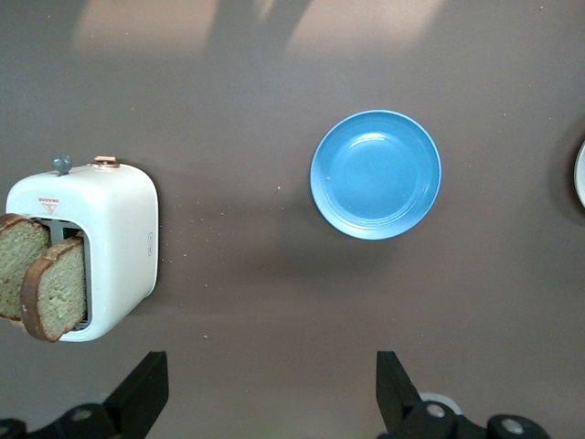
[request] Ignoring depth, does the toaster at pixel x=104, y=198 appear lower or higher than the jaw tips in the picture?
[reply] higher
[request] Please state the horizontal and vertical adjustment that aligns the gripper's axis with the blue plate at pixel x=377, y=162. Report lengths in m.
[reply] right: 0.137 meters / up: 0.123 meters
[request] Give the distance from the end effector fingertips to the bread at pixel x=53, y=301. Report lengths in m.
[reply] around 0.354 meters
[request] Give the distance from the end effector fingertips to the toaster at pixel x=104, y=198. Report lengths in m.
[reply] around 0.362 meters
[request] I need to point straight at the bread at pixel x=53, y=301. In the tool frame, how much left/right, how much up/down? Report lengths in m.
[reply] left: 0.265 meters / down: 0.047 meters
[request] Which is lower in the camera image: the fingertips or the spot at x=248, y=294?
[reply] the fingertips
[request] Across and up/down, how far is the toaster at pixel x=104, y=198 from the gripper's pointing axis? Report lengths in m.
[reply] left: 0.225 meters / up: 0.068 meters
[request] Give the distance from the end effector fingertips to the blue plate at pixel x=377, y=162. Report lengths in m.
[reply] around 0.442 meters
